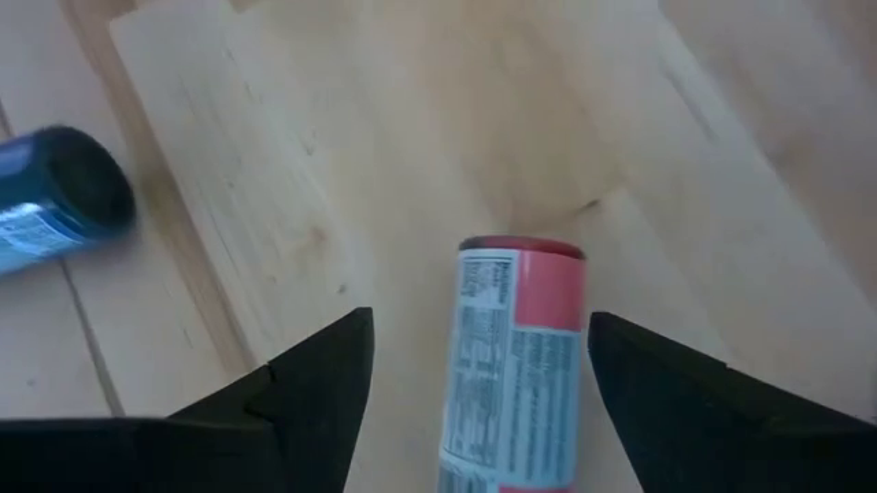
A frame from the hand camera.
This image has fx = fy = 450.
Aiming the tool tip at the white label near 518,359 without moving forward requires 0.008 metres to the right and 0.004 metres down.
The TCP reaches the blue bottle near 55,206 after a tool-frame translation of 0.114 metres to the left, 0.026 metres up and 0.018 metres forward.
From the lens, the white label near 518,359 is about 0.103 metres away.
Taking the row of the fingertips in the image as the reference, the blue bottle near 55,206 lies above it.
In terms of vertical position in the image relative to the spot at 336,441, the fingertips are further up.
